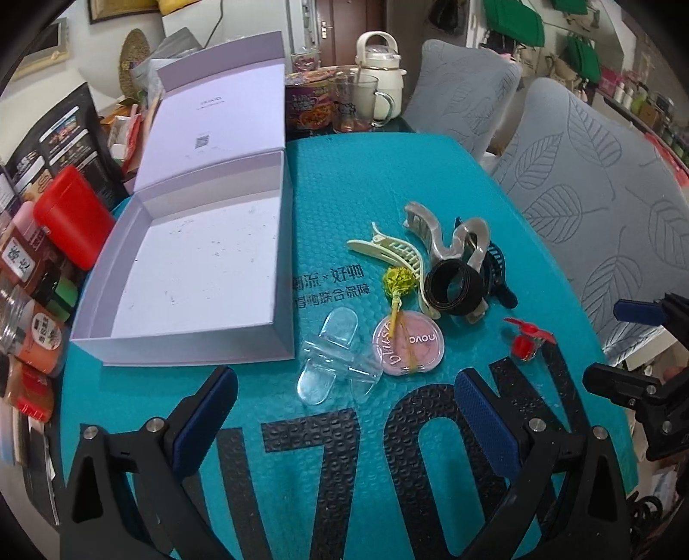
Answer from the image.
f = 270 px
**Length of the straight line joining pixel x=280, y=135 and pixel x=277, y=508? [inches]**
14.3 inches.

**Length of the straight line joining pixel x=550, y=150 and pixel x=137, y=191? [inches]**
24.5 inches.

**Length of the straight line joining pixel x=157, y=163 and pixel x=151, y=192? [inches]**
1.7 inches.

**What depth does the camera see pixel x=137, y=191 at? [inches]**
10.2 inches.

**how far away is pixel x=280, y=135 from the camera in this shot
[inches]**
10.6 inches.

**distance camera pixel x=432, y=122
[inches]**
24.6 inches.

